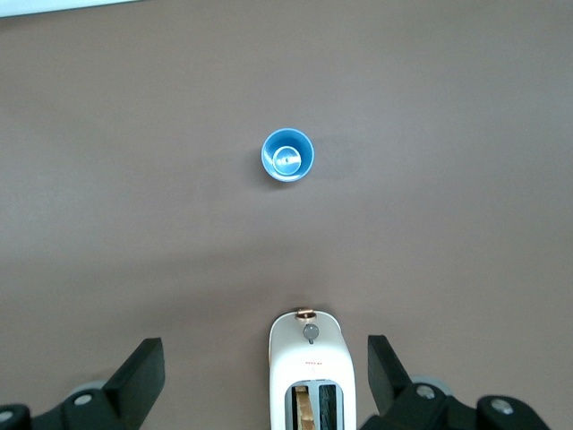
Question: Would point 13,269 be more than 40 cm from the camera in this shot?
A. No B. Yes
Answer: B

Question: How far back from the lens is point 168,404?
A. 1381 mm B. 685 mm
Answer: B

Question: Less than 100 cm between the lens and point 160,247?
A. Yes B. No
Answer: A

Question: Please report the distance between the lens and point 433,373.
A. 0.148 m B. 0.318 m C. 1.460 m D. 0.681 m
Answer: D

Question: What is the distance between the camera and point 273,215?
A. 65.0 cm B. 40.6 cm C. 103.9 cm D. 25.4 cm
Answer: A

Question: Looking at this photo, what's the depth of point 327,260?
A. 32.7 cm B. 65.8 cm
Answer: B

